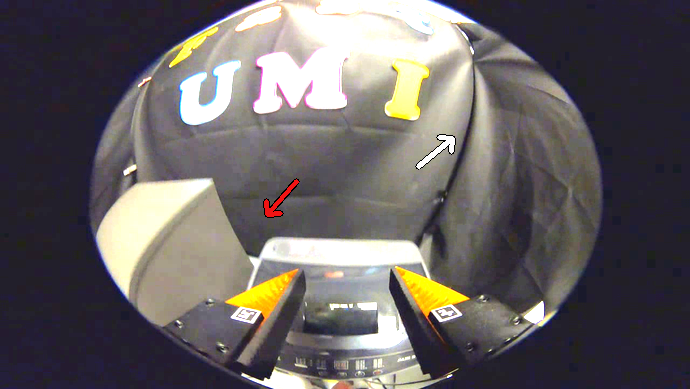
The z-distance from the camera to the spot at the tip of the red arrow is 31.6 inches.
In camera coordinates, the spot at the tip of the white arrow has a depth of 26.2 inches.
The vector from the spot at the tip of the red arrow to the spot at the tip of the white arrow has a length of 38.4 inches.
